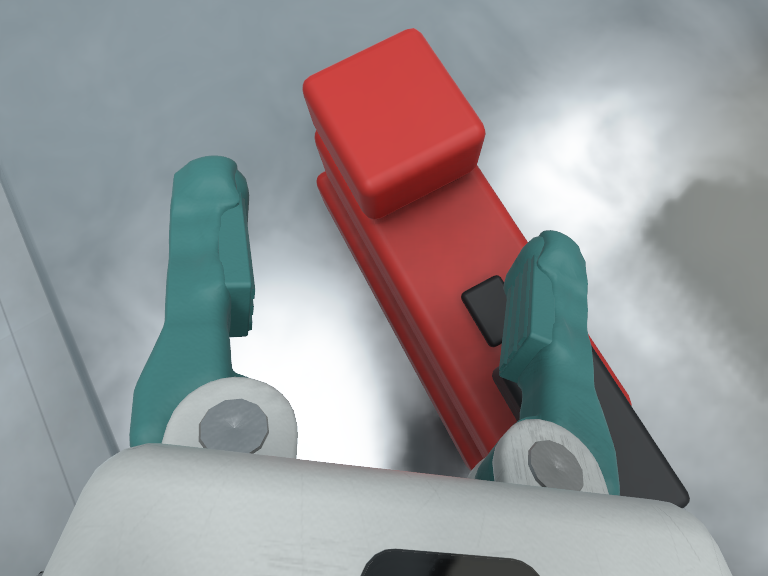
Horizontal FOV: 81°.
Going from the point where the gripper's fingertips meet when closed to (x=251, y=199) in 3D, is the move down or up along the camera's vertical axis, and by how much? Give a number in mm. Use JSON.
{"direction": "up", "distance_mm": 33}

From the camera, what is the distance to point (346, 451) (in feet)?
0.706

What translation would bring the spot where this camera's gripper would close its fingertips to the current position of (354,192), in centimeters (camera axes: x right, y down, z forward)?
(-1.1, -1.7, 3.8)

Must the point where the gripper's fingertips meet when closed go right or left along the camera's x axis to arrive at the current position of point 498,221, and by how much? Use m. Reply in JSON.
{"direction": "right", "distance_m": 0.041}

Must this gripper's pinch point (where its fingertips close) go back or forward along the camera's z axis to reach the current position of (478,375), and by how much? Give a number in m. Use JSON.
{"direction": "forward", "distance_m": 0.032}

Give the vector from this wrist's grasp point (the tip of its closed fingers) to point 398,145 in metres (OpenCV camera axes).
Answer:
(0.004, -0.030, 0.025)

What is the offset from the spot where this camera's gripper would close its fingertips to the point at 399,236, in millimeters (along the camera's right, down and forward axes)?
(5, -3, 46)

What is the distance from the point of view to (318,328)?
0.756 feet

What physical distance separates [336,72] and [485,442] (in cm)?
13.6

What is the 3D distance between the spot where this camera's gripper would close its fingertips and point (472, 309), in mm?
51

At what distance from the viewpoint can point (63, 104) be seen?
273mm

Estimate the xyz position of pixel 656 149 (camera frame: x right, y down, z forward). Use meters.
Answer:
(0.147, -0.075, 0.244)

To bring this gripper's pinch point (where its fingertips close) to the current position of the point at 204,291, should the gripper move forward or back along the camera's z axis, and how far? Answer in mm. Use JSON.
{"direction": "back", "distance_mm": 41}

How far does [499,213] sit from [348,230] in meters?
0.073

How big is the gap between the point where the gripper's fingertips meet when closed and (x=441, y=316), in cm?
5.0

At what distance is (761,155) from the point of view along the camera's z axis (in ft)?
0.788

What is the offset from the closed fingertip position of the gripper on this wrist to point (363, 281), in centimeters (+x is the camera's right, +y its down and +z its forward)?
(-1.2, 1.3, 11.3)

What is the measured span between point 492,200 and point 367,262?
0.064m

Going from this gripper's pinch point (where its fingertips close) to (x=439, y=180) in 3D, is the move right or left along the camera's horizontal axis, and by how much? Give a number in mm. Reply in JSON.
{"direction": "right", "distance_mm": 19}

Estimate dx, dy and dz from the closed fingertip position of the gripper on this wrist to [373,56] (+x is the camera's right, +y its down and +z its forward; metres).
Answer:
(-0.005, -0.064, 0.034)
